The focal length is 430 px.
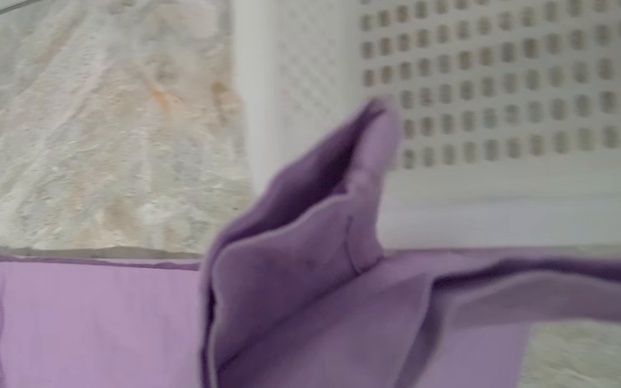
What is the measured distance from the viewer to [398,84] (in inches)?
11.08

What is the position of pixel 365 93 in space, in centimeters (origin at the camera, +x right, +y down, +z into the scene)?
(2.8, -5.4, 28.2)

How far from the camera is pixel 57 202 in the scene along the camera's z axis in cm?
30.5

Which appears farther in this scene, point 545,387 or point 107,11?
point 107,11

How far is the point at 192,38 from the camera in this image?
31.5 cm

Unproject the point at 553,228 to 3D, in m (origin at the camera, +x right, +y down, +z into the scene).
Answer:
(0.117, 0.019, 0.265)

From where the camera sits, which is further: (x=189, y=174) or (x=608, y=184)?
(x=189, y=174)

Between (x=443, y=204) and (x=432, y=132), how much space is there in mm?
38

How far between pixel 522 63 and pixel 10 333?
0.381 meters

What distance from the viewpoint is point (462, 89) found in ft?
0.915

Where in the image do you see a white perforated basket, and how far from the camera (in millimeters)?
[584,31], 278 millimeters

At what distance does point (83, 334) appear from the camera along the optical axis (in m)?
0.282

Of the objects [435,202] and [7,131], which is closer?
[435,202]

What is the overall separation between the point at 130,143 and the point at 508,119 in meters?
0.235

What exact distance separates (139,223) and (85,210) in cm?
5.0

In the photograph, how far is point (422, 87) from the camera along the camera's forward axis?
0.920ft

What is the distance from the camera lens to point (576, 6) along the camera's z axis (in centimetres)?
28.1

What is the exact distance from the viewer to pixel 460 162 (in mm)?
273
